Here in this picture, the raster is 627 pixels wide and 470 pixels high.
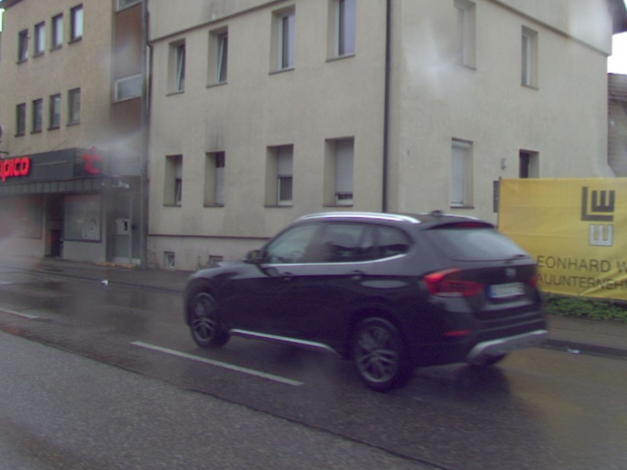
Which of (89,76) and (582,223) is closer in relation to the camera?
(582,223)

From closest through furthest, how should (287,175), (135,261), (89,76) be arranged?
(287,175) → (135,261) → (89,76)

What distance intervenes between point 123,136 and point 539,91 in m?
12.1

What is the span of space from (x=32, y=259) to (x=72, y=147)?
182 inches

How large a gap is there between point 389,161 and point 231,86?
548 centimetres

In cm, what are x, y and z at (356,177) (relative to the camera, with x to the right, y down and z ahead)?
(86, -108, 1291)

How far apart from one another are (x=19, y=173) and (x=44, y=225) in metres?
2.15

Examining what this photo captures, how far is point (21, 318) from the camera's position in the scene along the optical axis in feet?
34.7

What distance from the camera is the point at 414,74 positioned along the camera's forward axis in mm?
12420

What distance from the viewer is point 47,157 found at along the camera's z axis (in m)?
21.5

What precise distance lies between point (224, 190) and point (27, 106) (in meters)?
12.6

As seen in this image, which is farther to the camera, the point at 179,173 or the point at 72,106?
the point at 72,106

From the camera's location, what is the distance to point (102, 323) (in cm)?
2112

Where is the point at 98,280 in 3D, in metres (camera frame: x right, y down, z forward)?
(-5.22, 1.05, 17.16)

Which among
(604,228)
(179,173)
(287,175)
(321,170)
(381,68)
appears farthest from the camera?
(179,173)

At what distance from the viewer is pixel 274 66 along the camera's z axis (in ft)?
49.5

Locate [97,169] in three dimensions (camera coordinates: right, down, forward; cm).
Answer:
(-637, -192, 2061)

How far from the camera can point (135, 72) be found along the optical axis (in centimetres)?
1999

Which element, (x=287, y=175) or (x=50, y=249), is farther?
(x=50, y=249)

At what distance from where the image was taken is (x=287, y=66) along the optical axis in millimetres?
15222

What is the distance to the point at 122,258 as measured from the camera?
20.3 m

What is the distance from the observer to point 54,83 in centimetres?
2382

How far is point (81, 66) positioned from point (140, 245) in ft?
24.4
